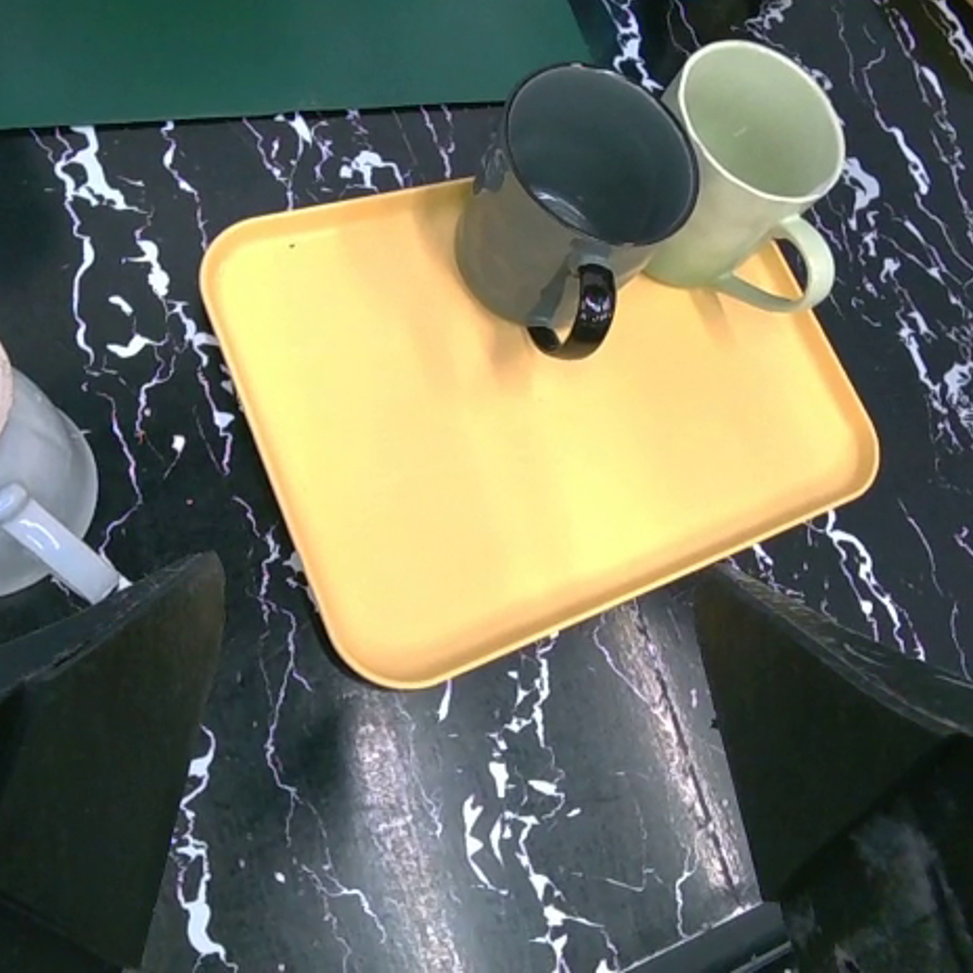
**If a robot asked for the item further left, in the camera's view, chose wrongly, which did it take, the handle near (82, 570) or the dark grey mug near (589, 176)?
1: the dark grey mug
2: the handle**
1

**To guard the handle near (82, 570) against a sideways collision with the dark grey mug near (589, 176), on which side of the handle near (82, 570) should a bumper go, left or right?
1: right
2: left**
1

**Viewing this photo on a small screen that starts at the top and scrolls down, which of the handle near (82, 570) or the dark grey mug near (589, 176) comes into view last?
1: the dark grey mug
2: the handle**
2

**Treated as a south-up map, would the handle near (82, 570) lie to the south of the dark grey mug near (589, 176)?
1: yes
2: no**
2

